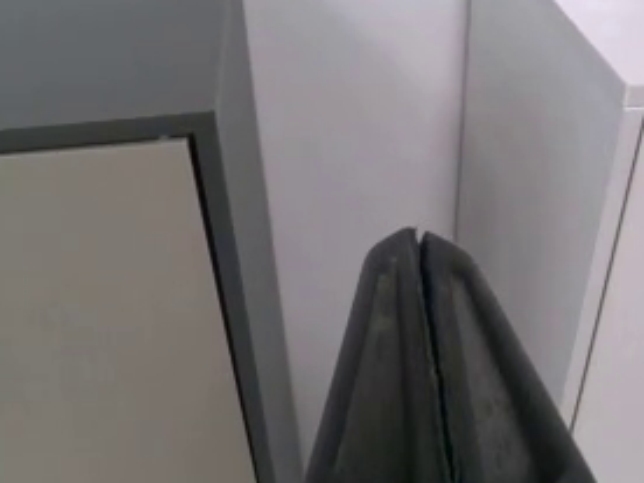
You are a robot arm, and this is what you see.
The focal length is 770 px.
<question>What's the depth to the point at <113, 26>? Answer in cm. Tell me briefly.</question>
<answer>Looking through the camera, the point at <113, 26> is about 43.9 centimeters away.</answer>
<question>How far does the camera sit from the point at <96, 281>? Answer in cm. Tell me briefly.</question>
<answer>From the viewpoint of this photo, the point at <96, 281> is 39.9 centimeters away.</answer>
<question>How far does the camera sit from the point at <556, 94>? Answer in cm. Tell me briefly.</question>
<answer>From where the picture was taken, the point at <556, 94> is about 44.4 centimeters away.</answer>
